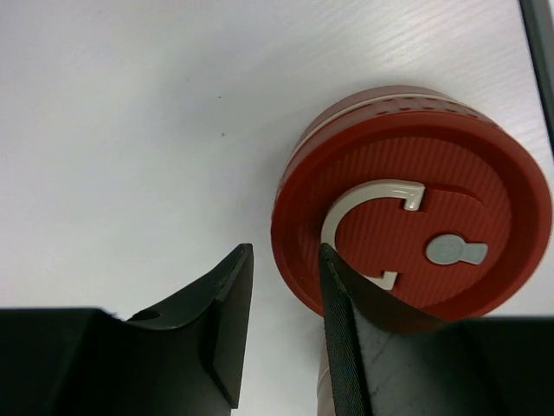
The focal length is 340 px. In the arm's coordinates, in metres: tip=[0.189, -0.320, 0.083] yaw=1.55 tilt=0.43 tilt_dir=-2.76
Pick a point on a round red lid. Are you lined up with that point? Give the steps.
Round red lid: at (402, 178)
Spot straight below the gripper: (284, 249)
Gap right in the picture ≈ 0.046 m
Gap up in the picture ≈ 0.034 m
Picture right, in the arm's axes = (cos(yaw), sin(yaw)) = (cos(1.55), sin(1.55)) = (0.021, 1.000)
Picture up, in the arm's axes = (-sin(yaw), cos(yaw)) = (-1.000, 0.021)
Move = gap right * picture right + gap up * picture up = 0.046 * (0.021, 1.000) + 0.034 * (-1.000, 0.021) = (-0.033, 0.047) m
Goal = tip + move = (0.189, -0.320) + (-0.033, 0.047) = (0.156, -0.273) m
Distance to move = sqrt((-0.033)^2 + 0.047^2) = 0.057 m
Lined up (within 0.02 m)? 0.057 >= 0.02, so no
